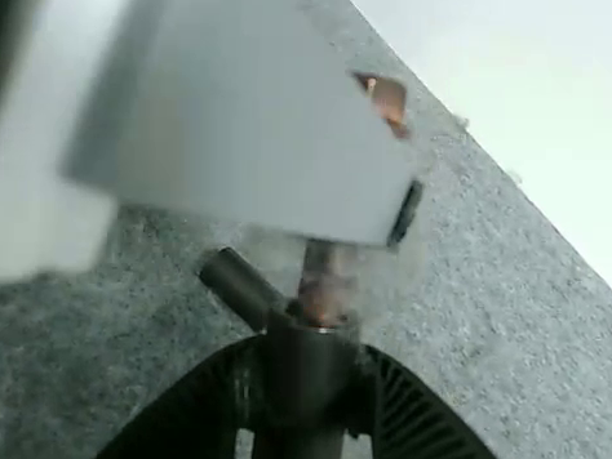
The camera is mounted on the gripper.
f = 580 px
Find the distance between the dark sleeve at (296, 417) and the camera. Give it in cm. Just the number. 11.3
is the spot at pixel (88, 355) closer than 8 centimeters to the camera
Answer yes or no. No
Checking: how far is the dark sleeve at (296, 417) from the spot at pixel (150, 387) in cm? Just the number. 9.6
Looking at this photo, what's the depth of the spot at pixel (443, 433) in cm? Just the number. 9.5
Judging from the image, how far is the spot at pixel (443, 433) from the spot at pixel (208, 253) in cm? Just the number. 16.5
